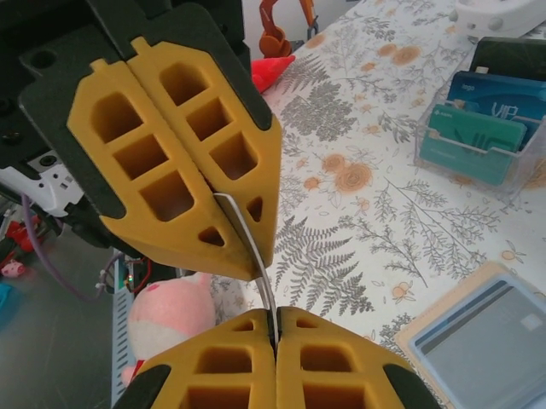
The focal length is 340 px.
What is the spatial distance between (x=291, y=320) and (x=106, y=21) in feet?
0.289

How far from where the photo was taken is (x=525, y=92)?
0.957 ft

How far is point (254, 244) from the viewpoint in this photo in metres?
0.085

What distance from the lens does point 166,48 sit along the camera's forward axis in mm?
87

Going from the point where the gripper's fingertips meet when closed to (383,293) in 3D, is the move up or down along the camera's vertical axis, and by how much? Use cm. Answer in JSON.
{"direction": "down", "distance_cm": 5.0}

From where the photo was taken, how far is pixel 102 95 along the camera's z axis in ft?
0.266

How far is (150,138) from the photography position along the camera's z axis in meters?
0.084

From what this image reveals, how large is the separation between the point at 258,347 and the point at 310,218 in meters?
0.344

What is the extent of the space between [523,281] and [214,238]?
0.922ft

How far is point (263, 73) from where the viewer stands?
59.3cm

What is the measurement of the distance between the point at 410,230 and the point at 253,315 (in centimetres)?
28.7

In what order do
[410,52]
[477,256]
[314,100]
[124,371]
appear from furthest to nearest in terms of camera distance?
[314,100]
[410,52]
[124,371]
[477,256]

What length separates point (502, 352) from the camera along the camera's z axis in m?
0.238

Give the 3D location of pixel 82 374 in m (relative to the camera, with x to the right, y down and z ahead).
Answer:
(-0.265, 0.236, 0.460)

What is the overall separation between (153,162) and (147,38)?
1.25 inches

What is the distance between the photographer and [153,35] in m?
0.086

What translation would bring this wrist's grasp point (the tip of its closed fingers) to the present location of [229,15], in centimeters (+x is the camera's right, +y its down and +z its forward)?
(-1.7, -10.6, 3.4)

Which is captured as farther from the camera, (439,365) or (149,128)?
(439,365)

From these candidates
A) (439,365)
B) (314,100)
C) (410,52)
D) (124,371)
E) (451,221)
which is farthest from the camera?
(314,100)

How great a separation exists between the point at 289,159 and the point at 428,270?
25.4 cm

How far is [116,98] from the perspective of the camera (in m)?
0.083

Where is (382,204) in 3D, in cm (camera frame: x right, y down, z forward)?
(11.9, 0.1, 36.8)

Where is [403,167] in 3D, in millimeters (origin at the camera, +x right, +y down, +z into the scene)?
(147, -41, 380)

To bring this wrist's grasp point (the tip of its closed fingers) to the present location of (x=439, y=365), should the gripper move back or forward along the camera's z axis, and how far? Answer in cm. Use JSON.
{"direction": "forward", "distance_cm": 16.1}

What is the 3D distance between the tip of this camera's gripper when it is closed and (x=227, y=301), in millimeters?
326

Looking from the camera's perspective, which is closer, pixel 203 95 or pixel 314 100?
pixel 203 95
